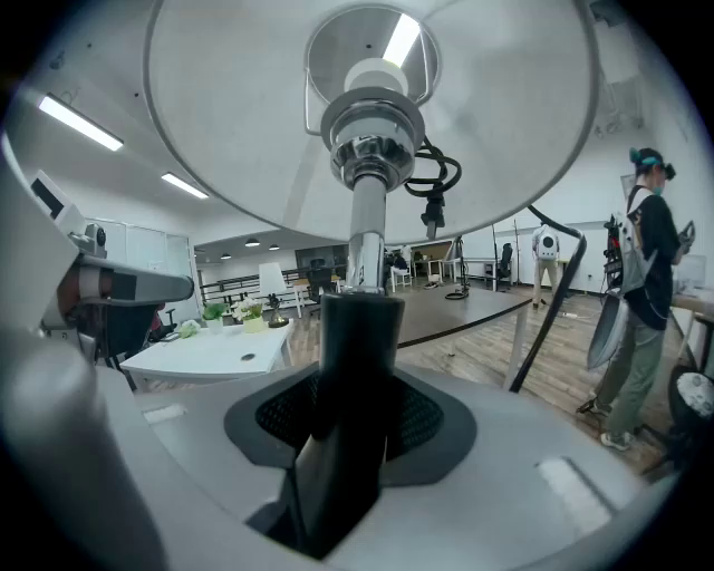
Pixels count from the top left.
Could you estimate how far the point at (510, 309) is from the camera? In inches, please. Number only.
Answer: 28.1
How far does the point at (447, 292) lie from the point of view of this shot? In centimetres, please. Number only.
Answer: 121.6
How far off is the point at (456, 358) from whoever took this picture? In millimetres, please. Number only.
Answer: 1519
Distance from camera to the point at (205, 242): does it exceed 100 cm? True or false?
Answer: true
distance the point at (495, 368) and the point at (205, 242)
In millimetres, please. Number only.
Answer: 5898
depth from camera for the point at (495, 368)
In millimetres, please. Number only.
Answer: 1213
